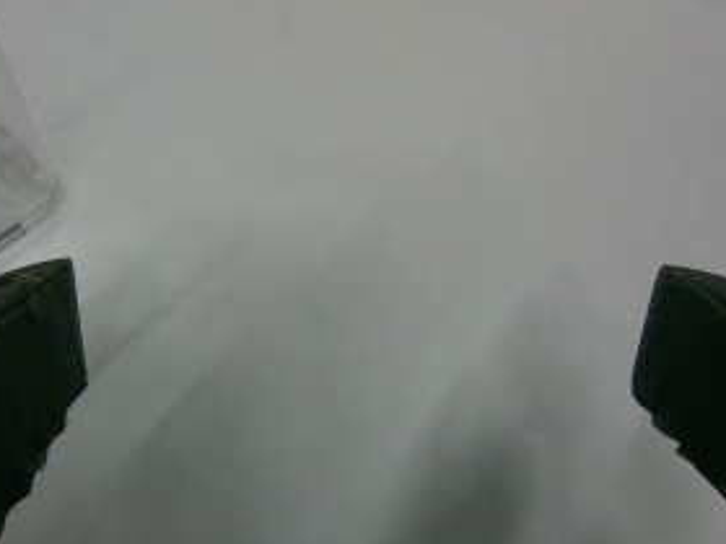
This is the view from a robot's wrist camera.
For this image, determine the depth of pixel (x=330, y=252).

I'd estimate 0.138 m.

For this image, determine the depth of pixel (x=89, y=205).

I'd estimate 0.132 m.

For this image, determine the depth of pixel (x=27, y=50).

I'd estimate 0.155 m.

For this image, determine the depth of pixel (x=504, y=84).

I'd estimate 0.180 m.

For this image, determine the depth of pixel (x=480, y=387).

I'd estimate 0.127 m.

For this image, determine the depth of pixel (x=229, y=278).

I'd estimate 0.129 m.

